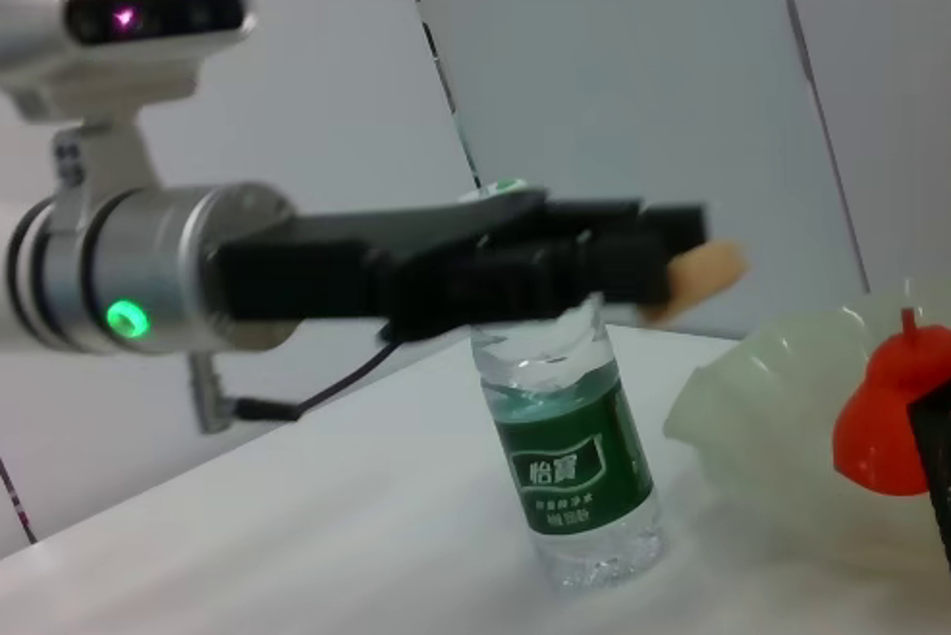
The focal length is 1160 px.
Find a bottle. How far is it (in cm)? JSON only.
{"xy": [550, 383], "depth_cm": 49.4}
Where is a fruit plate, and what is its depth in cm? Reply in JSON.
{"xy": [757, 412], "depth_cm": 56.4}
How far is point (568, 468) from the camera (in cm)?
49.8
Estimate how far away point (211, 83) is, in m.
0.869
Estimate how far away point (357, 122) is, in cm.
93.2
